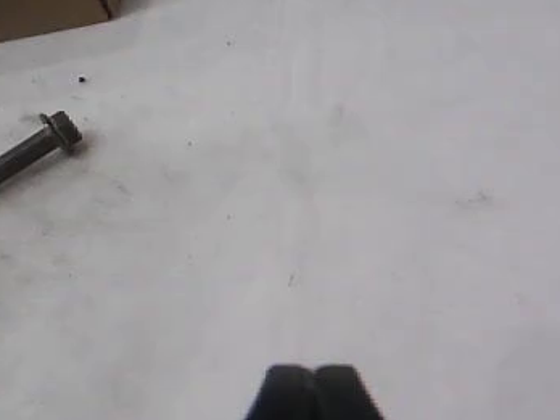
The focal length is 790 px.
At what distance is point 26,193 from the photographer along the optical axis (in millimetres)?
332

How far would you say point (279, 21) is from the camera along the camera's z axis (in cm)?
37.3

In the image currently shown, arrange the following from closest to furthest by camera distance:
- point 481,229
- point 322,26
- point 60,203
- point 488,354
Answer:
point 488,354 < point 481,229 < point 60,203 < point 322,26

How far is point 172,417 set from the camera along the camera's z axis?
0.245m

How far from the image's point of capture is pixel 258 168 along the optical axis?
0.309m

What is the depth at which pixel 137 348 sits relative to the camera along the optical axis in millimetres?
266

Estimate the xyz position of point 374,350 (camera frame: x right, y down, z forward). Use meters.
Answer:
(0.029, 0.043, 0.243)

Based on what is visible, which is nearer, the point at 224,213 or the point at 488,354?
the point at 488,354

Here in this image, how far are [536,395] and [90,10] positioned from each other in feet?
0.949

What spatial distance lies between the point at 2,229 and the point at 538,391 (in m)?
0.214

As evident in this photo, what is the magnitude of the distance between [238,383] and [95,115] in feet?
0.535

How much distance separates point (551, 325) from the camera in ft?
0.765

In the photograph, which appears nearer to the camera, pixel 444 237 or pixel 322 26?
pixel 444 237

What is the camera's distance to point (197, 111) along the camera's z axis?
34.2 centimetres

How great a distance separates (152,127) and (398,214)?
12.3 cm

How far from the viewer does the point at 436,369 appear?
0.233m

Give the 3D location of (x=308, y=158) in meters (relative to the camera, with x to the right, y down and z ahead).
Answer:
(0.011, -0.020, 0.307)

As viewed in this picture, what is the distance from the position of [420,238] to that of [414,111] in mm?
65

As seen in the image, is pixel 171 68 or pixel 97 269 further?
pixel 171 68

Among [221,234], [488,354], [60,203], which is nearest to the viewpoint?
[488,354]

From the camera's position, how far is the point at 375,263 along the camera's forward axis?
0.265m

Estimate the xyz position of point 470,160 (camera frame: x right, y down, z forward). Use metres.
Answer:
(0.070, -0.018, 0.286)

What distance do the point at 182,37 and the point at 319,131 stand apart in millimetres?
105
